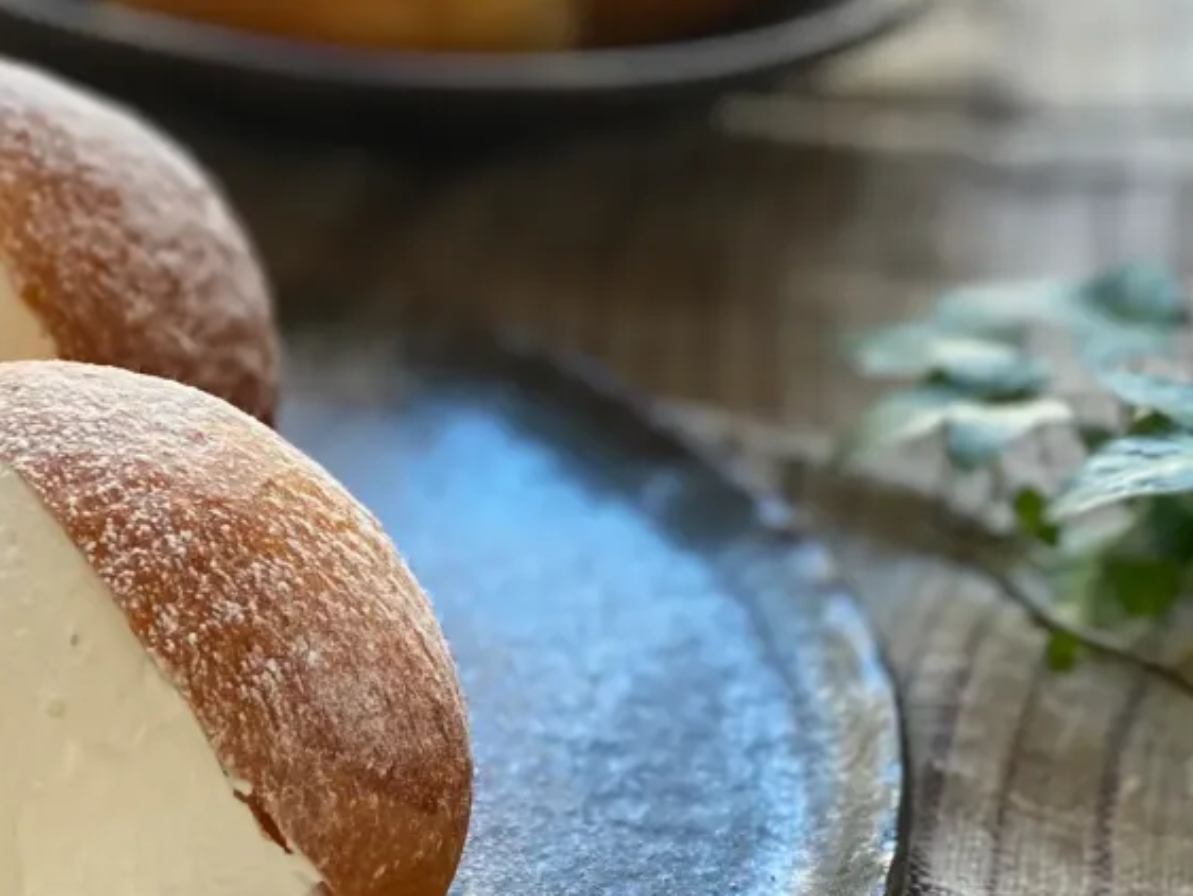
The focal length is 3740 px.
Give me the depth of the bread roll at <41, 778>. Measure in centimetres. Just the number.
36.6
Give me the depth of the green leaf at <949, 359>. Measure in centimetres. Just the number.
48.9
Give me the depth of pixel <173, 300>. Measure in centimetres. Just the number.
45.3
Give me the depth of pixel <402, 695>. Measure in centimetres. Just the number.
38.3
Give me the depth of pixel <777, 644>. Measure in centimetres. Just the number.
45.5
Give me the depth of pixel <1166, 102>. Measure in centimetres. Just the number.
68.5
